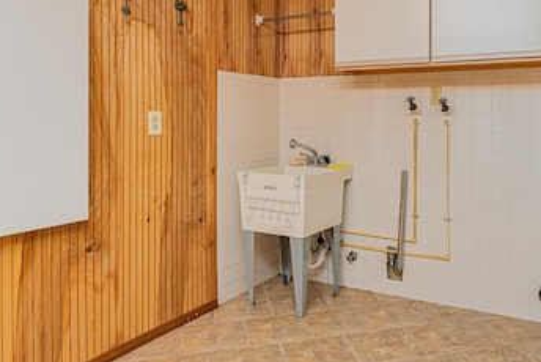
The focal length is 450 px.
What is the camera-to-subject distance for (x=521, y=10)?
2201 millimetres

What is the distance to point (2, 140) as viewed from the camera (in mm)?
1906

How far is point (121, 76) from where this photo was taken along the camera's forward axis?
239cm

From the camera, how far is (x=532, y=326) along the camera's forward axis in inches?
101

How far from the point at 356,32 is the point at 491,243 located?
1.60 meters

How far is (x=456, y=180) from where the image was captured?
9.29ft

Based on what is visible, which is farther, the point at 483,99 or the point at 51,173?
the point at 483,99

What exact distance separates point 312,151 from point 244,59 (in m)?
0.84

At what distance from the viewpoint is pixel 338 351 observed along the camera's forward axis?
8.04 ft

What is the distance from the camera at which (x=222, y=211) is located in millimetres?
3094

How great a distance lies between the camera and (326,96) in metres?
3.33

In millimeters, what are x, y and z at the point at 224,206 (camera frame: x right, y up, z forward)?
(-283, -157, 3104)

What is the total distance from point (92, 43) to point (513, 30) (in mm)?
2158

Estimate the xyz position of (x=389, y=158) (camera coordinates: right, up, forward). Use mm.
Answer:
(845, 164, 3098)

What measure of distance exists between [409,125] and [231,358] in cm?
178

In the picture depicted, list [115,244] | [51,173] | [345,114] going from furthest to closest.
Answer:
[345,114] > [115,244] > [51,173]

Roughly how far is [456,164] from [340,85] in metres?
1.02

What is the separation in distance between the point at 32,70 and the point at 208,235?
56.1 inches

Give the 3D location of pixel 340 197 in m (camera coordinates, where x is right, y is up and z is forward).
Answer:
(0.50, -0.11, 3.13)

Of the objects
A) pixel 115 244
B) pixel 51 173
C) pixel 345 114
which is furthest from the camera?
pixel 345 114

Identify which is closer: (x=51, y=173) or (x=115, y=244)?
(x=51, y=173)

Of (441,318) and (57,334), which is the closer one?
(57,334)

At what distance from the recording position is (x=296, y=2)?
3.42 m
